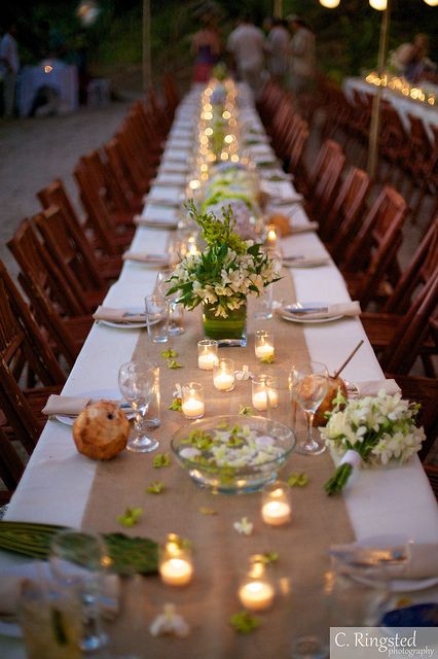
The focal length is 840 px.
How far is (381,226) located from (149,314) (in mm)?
2054

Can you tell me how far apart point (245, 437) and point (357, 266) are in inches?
118

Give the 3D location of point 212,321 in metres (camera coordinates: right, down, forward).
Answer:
(-0.02, -0.03, 2.77)

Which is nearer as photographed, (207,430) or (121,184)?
(207,430)

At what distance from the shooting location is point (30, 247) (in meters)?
3.64

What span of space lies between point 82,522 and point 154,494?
6.8 inches

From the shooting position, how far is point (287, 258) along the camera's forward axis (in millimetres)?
3822

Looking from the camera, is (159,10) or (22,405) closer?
(22,405)

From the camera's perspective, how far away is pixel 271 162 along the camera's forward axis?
21.1ft

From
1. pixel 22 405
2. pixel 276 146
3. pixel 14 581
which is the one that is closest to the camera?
pixel 14 581

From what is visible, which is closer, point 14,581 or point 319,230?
point 14,581

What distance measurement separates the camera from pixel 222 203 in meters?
3.59

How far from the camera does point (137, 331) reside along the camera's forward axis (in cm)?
294

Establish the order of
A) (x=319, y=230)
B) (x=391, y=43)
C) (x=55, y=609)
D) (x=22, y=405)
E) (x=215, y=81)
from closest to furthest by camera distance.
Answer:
(x=55, y=609) → (x=22, y=405) → (x=319, y=230) → (x=215, y=81) → (x=391, y=43)

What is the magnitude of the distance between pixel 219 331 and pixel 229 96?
7814 mm

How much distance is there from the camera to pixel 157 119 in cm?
1105

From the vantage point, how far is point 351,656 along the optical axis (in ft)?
4.42

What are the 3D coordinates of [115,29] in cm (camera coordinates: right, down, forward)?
(-261, -756, 2130)

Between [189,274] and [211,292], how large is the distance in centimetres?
9

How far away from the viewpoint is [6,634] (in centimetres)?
149

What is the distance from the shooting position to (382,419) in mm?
1928

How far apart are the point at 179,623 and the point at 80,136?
42.2 ft

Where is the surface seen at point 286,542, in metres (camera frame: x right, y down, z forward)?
(0.13, 0.42, 1.67)
